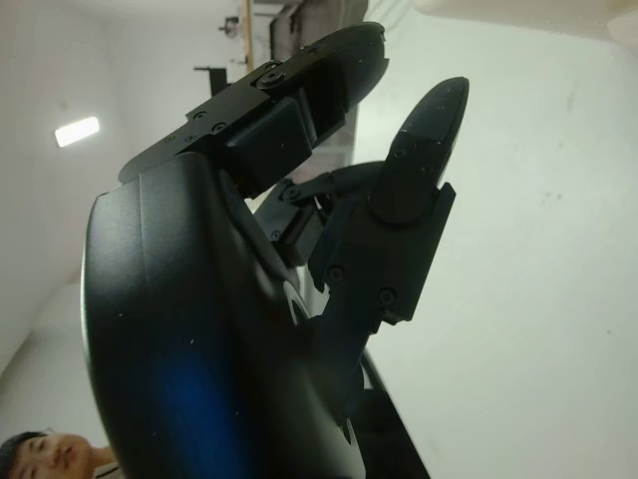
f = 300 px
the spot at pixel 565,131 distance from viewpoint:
24.0 cm.
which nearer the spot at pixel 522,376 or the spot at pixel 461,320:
The spot at pixel 522,376.
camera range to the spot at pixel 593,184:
22.4 cm.
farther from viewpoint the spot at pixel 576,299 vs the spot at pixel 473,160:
The spot at pixel 473,160.
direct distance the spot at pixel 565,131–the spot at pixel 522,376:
24.3 cm.
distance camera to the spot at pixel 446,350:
43.5 cm.
